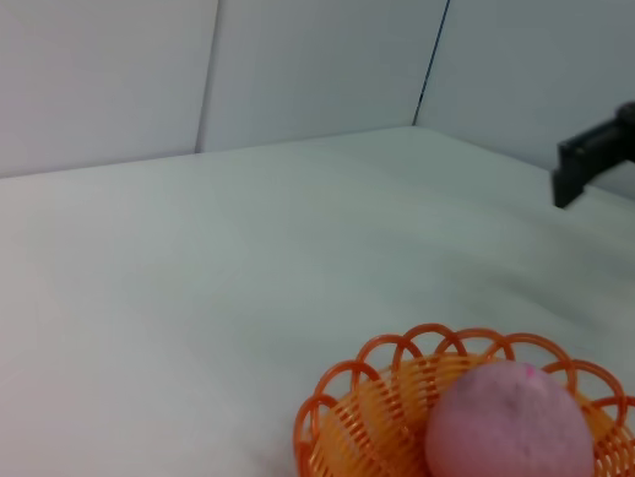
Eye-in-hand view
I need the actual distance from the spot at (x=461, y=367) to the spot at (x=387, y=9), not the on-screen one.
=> 51.9 centimetres
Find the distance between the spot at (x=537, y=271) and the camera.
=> 55.2 centimetres
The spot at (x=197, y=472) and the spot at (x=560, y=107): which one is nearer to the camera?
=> the spot at (x=197, y=472)
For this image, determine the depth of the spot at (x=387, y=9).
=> 76.7 centimetres
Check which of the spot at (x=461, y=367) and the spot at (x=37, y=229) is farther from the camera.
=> the spot at (x=37, y=229)
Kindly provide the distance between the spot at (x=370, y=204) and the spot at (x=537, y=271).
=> 14.5 centimetres
